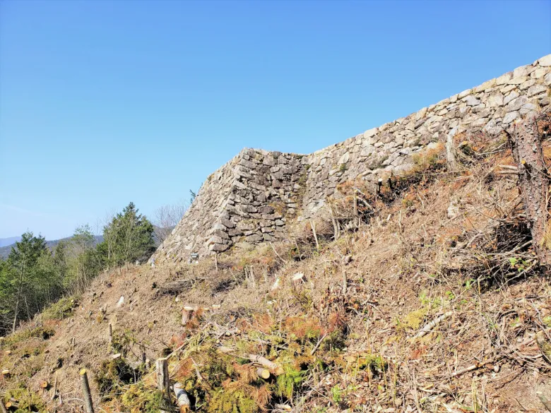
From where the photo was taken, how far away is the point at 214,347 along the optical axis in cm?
468

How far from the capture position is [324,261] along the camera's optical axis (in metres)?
6.64

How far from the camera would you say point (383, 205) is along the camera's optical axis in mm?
7902

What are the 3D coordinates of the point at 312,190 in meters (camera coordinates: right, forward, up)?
(1.52, 13.00, 0.64)

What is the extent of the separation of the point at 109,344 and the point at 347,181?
25.5ft

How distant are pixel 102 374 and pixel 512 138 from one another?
6644mm

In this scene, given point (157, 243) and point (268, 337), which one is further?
point (157, 243)

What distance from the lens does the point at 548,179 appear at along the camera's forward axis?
3432 mm

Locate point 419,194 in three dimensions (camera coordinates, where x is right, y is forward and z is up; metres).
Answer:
(3.35, 7.37, 0.28)

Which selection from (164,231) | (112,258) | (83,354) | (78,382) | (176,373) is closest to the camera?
(176,373)

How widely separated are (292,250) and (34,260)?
94.7ft

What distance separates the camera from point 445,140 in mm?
8695

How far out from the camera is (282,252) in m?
8.69

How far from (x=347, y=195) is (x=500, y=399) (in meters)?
6.68

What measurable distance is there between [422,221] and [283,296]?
312 centimetres

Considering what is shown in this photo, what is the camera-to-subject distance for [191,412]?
3559 mm

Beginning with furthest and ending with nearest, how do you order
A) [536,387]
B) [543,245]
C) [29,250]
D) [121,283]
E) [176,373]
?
[29,250] → [121,283] → [176,373] → [543,245] → [536,387]

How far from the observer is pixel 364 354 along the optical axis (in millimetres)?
3869

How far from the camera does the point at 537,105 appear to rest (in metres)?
7.16

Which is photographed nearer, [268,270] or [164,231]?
[268,270]

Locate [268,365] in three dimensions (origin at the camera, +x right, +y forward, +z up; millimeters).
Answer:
(-85, 4008, -2012)

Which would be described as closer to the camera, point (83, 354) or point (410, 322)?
point (410, 322)

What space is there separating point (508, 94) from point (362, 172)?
434 centimetres
